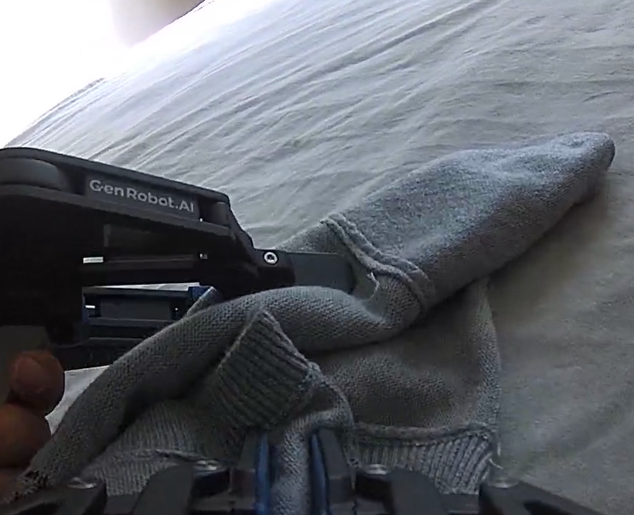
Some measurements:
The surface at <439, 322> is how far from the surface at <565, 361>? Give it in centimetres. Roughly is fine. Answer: about 5 centimetres
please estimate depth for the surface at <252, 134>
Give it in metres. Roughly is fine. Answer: about 0.52 metres
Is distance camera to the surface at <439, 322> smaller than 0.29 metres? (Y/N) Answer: Y
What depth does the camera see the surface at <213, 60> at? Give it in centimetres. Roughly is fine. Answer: about 88 centimetres
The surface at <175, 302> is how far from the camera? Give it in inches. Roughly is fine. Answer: about 8 inches
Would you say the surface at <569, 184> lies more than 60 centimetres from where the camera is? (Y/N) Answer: N
